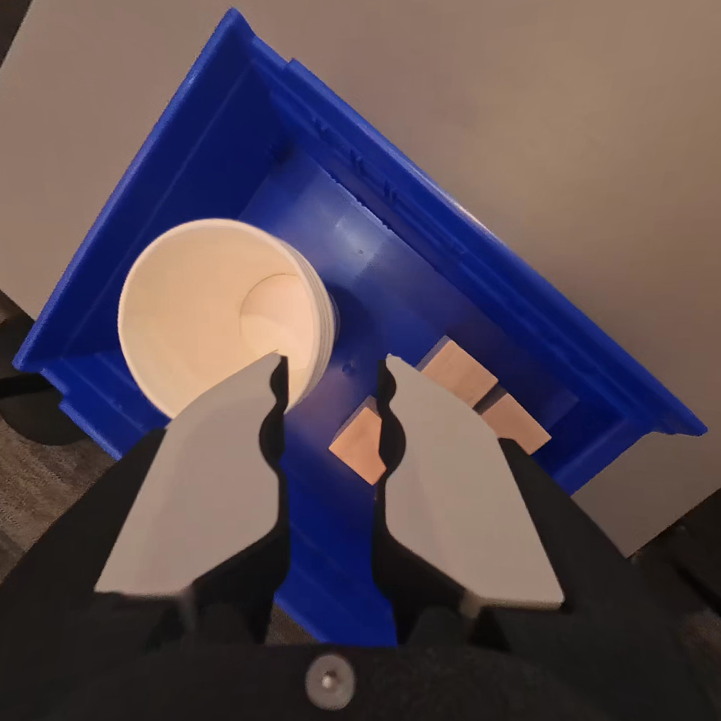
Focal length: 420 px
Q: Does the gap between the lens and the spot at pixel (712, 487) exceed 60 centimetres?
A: No.
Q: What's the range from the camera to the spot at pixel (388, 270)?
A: 29.6 centimetres.
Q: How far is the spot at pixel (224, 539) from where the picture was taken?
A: 6.6 centimetres.
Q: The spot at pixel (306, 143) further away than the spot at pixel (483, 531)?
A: Yes.
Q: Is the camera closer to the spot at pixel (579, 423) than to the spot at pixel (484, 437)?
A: No.
